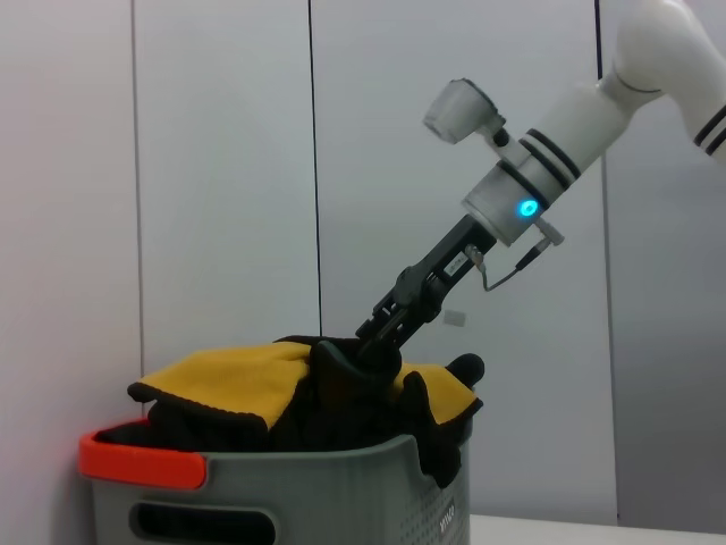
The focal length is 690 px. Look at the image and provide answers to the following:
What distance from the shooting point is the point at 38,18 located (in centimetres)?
52.8

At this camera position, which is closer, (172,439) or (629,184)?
(172,439)

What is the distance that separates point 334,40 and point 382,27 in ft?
0.235

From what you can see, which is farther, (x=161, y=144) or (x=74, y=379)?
(x=161, y=144)

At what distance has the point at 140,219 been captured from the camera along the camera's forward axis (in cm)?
63.2

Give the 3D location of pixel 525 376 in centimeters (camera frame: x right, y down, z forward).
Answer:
(21.9, 12.9, 89.0)

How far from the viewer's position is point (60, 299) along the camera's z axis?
21.07 inches

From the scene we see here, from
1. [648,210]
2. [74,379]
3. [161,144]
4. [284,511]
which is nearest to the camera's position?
[284,511]

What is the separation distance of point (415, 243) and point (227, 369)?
17.47 inches

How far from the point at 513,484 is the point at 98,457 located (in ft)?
1.872

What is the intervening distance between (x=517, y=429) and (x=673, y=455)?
0.190 m

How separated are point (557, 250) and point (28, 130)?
2.053 ft

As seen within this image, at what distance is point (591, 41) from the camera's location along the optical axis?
35.04 inches

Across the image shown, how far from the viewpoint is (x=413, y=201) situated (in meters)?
0.936

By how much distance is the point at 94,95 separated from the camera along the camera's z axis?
1.915ft

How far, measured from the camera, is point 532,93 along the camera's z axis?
0.905 m

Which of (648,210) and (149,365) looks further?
(648,210)

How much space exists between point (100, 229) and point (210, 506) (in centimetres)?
25.4

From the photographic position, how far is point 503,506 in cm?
89.7

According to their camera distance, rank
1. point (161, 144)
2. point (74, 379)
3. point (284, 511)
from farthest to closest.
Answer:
point (161, 144), point (74, 379), point (284, 511)

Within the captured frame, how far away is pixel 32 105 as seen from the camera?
519mm

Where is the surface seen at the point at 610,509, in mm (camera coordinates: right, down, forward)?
(318, 291, 870)

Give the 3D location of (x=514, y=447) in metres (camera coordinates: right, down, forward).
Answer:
(0.204, 0.222, 0.894)
